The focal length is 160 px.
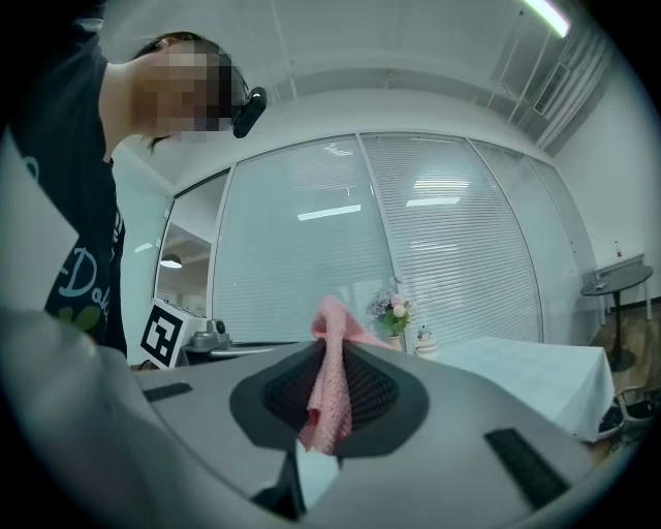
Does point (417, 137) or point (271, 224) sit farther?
point (417, 137)

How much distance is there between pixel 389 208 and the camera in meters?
0.852

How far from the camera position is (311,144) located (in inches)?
42.83

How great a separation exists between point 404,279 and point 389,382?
761 mm

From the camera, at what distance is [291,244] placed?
0.861 m

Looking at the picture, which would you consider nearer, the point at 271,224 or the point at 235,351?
the point at 235,351

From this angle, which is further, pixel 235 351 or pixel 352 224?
pixel 352 224

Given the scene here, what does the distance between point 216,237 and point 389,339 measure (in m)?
1.211

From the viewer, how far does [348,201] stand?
894 mm

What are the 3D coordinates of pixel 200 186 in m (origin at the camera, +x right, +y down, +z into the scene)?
(-1.376, -0.815, 1.234)

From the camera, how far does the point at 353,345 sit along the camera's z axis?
0.320ft

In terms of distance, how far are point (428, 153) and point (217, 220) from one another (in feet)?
5.493

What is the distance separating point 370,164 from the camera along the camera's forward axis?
3.118ft

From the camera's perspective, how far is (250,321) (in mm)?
771

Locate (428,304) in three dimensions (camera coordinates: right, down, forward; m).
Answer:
(0.470, 0.196, 0.693)

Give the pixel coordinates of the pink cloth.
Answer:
(327, 398)

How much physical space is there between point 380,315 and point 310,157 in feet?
3.829

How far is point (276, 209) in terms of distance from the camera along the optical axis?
94.0 cm
